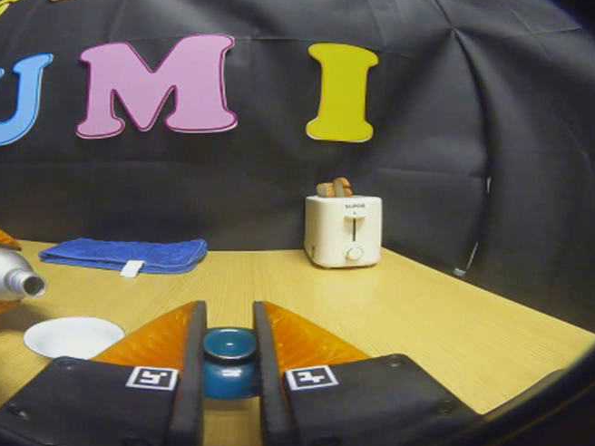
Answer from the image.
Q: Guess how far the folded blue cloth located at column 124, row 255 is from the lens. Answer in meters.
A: 0.461 m
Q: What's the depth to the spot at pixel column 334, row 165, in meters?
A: 0.627 m
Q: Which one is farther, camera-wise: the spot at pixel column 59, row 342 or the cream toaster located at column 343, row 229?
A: the cream toaster located at column 343, row 229
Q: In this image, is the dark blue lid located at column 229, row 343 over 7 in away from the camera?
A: no
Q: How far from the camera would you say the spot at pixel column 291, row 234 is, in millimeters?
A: 662 mm
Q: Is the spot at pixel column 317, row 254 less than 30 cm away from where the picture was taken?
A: no
